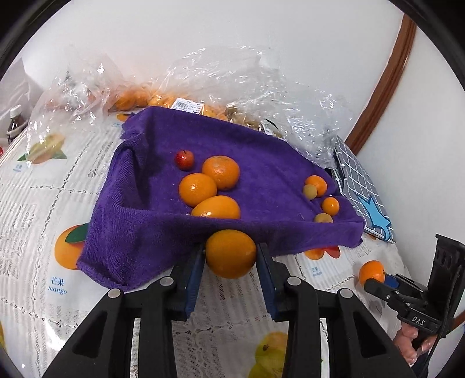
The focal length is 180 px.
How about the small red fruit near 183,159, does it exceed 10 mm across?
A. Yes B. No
A
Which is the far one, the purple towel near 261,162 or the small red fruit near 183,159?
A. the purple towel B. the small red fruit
A
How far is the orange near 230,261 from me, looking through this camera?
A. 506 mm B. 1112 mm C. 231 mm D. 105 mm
D
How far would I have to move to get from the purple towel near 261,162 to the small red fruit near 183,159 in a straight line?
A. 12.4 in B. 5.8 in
B
